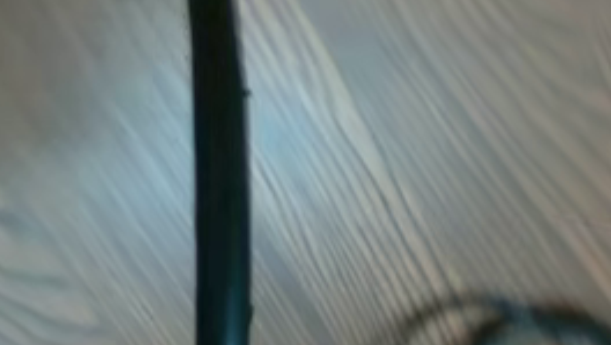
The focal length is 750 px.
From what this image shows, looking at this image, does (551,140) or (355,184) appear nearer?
(355,184)

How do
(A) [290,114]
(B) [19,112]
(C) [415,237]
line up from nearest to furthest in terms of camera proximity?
(B) [19,112] < (A) [290,114] < (C) [415,237]

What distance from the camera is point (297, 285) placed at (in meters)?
0.380

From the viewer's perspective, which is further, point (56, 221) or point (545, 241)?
point (545, 241)

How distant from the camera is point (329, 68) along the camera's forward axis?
1.190 feet

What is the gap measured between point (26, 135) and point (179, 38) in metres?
0.081

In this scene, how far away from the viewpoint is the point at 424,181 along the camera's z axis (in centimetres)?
39.0

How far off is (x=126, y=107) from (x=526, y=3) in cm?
20.5

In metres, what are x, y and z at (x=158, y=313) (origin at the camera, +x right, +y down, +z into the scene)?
(-0.072, 0.069, 0.360)

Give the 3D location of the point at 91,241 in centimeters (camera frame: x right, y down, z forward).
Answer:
(-10.0, 3.2, 34.3)

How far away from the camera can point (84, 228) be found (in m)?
0.341

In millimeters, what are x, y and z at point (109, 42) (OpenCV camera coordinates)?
(-87, -58, 329)

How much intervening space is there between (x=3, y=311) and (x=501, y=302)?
25.9cm

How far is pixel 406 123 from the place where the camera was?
0.380 metres

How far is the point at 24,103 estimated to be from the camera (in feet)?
1.057

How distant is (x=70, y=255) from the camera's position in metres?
0.341

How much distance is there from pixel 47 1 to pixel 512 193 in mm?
252

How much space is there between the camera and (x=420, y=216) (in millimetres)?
393

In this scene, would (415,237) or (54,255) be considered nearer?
(54,255)

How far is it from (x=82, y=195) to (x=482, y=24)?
212 mm

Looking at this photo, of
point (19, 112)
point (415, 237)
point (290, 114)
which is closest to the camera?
point (19, 112)

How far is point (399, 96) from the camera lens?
1.235 feet
